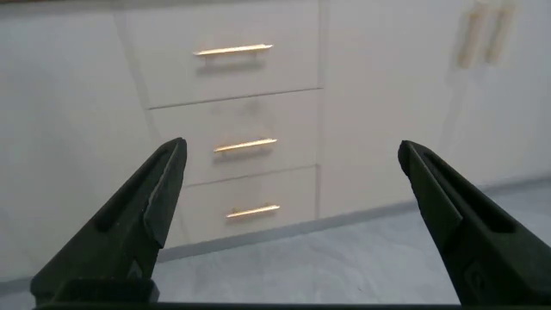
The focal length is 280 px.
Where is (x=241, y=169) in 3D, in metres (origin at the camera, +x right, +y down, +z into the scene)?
(-0.087, 0.038, 0.754)

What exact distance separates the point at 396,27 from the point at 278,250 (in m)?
0.697

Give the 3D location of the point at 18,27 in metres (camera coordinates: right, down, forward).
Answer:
(-0.440, -0.219, 0.479)

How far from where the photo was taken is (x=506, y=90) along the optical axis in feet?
2.648

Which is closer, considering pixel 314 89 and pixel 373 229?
pixel 314 89

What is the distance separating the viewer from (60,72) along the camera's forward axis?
52.9 cm

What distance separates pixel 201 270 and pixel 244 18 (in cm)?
70.2

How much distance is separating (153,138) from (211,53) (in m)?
0.234

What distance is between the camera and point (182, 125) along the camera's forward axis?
64.6cm

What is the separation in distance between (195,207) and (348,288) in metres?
0.487

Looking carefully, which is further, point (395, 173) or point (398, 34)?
point (395, 173)

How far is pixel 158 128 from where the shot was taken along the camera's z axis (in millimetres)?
631

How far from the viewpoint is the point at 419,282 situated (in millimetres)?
791

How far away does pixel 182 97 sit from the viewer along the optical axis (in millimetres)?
610

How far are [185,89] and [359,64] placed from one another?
40.2 centimetres

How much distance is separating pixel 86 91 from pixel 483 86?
99.1 cm

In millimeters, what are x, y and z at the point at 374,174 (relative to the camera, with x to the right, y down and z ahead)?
(315, 61, 881)

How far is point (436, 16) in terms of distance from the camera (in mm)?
632

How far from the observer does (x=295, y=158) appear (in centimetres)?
77.4

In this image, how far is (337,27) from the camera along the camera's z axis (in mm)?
600
